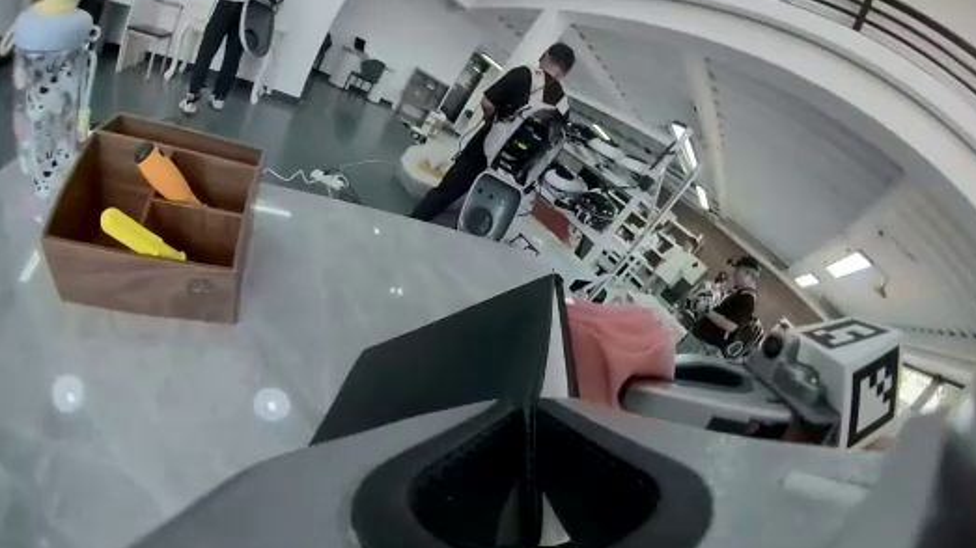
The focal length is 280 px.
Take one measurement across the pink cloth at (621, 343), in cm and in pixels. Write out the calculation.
Real span ≈ 5.1 cm
Edge pixels: (621, 306), (621, 390)
Apparent span = 390 - 306 = 84 px
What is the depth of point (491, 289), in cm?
56.6
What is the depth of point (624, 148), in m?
2.084
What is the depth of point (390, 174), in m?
2.714
